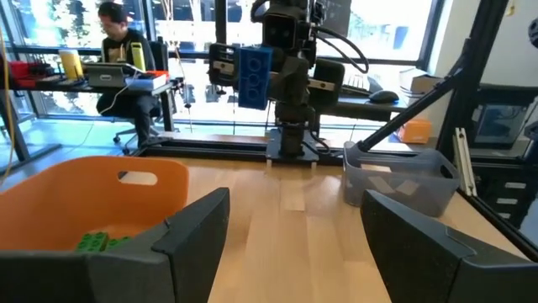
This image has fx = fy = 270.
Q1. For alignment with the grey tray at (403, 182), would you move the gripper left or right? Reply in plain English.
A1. Measured against the claw, the grey tray at (403, 182) lies right.

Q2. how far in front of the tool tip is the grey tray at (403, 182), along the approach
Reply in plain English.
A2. The remaining forward travel before the fingers are even with the grey tray at (403, 182) is 12.9 in.

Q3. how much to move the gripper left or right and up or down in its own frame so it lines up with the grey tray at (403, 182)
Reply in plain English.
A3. The sideways and vertical offset from the gripper's axis to the grey tray at (403, 182) is 8.6 in right and 5.9 in down.

